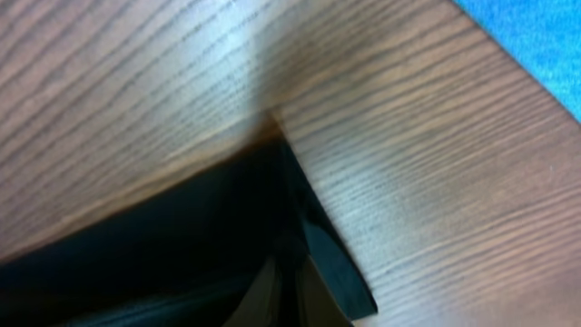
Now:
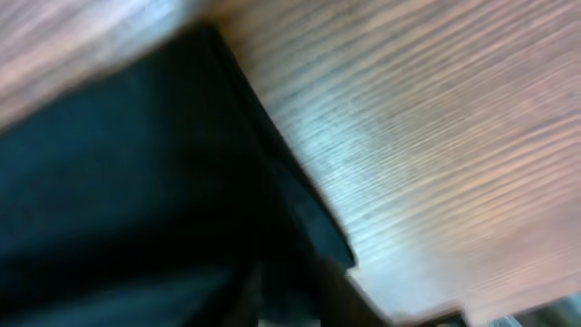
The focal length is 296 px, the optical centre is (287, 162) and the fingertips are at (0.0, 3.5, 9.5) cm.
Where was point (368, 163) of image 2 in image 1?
[387, 231]
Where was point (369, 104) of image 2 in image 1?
[387, 190]
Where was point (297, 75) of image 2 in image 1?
[338, 171]
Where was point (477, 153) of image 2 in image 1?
[471, 228]
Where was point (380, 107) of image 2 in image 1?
[395, 192]
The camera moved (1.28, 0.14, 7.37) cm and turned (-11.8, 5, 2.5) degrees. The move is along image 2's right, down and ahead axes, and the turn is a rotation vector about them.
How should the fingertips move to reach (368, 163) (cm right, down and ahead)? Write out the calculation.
Match in image 1: (387, 231)
Lens distortion: small, but the parallax is too slight for a reliable depth
Depth by eye ≈ 16.3 cm
Right of the camera = (x - centre x) * depth / focal length = (368 - 287) * 16.3 / 296 = 4.5 cm
Down from the camera = (y - centre y) * depth / focal length = (163 - 162) * 16.3 / 296 = 0.1 cm
Offset = (right, down, depth) - fingertips = (4.5, 0.1, 16.3) - (0.0, 3.5, 9.5) = (4.5, -3.4, 6.8) cm
If I closed now, would that point be between the fingertips? no
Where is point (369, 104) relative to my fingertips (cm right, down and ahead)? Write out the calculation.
Match in image 1: (387, 190)
Lens distortion: small
Corrected for the turn = (387, 190) rotated by (11.8, -5, -2.5) degrees = (359, 125)
Shift in y = 125 - 104 = 21 px
Pixels from centre = 125 - 162 = -37 px
Depth = (focal length * move down - pixels from centre * move ahead) / shift = (296 * 0.14 - (-37) * 7.37) / 21 = (41.44 - (-272.69)) / 21 = 314.13 / 21 = 15.0 cm
Right of the camera = (x - centre x) * depth / focal length = (369 - 287) * 15.0 / 296 = 4.2 cm
Down from the camera = (y - centre y) * depth / focal length = (104 - 162) * 15.0 / 296 = -2.9 cm
Offset = (right, down, depth) - fingertips = (4.2, -2.9, 15.0) - (0.0, 3.5, 9.5) = (4.2, -6.4, 5.5) cm
If I closed now, would that point be between the fingertips? no
